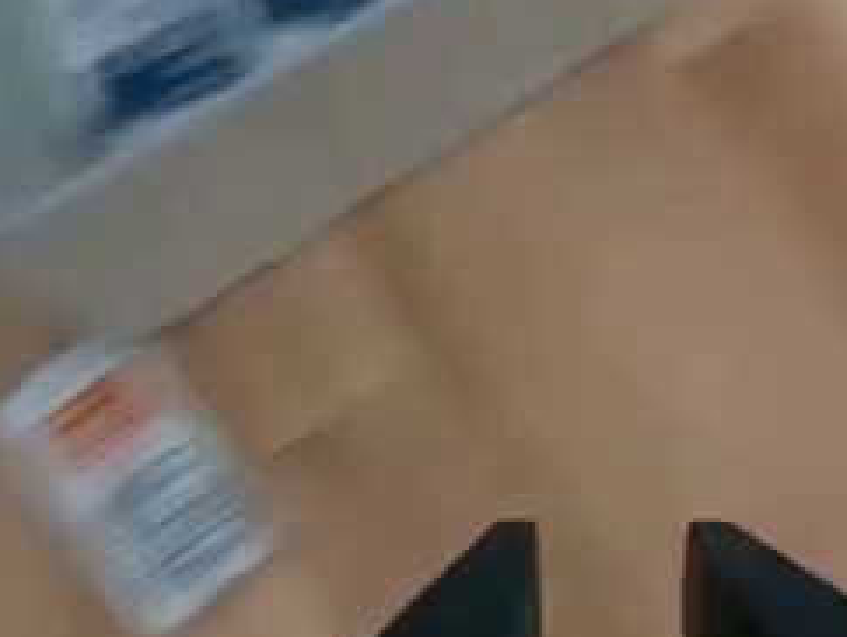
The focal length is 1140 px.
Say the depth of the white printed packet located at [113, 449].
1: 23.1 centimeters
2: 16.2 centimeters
1

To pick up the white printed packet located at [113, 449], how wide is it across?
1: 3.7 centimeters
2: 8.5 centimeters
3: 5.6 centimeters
1

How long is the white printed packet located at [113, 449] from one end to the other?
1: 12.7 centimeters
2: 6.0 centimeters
2

